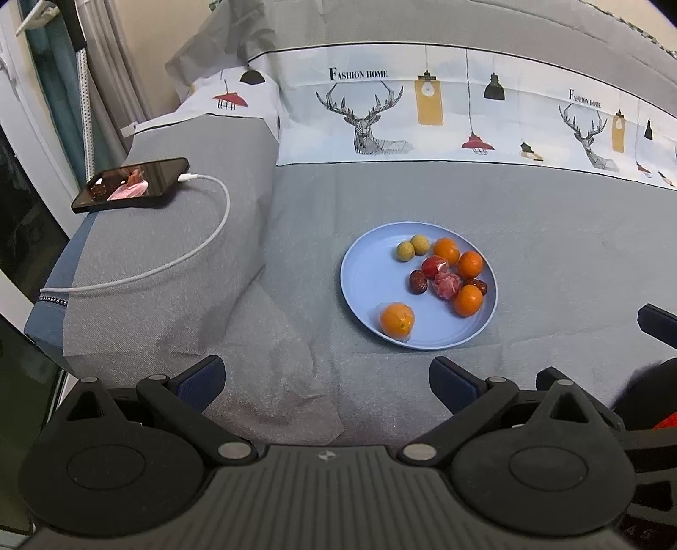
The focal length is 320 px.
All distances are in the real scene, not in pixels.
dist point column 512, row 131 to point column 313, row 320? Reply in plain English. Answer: Straight-line distance, point column 512, row 131 to point column 313, row 320: 65.5 centimetres.
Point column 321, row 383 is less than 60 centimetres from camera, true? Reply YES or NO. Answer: YES.
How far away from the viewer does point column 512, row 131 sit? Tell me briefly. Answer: The depth of point column 512, row 131 is 60.3 centimetres.
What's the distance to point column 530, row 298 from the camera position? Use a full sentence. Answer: The distance between the lens and point column 530, row 298 is 36.2 centimetres.
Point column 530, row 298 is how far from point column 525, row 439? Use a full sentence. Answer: The distance from point column 525, row 439 to point column 530, row 298 is 38.0 centimetres.
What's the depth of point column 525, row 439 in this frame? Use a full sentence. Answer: Looking through the camera, point column 525, row 439 is about 5.6 centimetres away.
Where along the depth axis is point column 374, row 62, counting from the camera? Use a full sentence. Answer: The z-distance from the camera to point column 374, row 62 is 56.1 centimetres.
